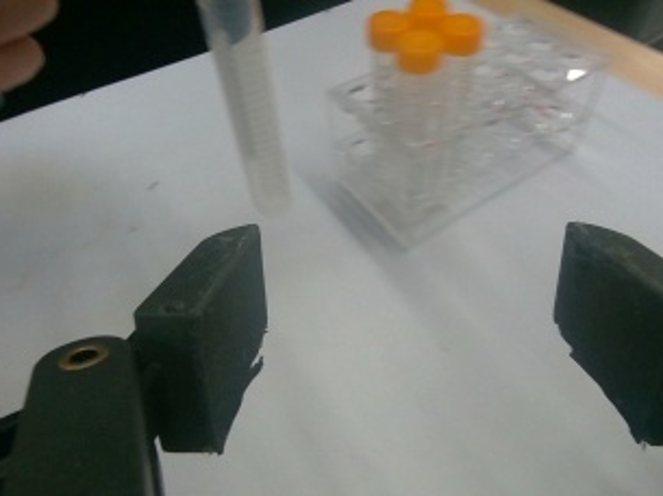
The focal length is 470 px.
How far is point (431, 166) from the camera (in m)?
0.26
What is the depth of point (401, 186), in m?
0.26
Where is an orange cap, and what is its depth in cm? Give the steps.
Position in the image: (464, 27)
Opposite edges: (444, 34), (481, 34)
Apparent size = 481 - 444 = 37 px
Physical size ≈ 1.7 cm
Depth = focal length * physical size / apparent size = 470 * 1.7 / 37 = 21.6 cm
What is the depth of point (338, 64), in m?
0.43
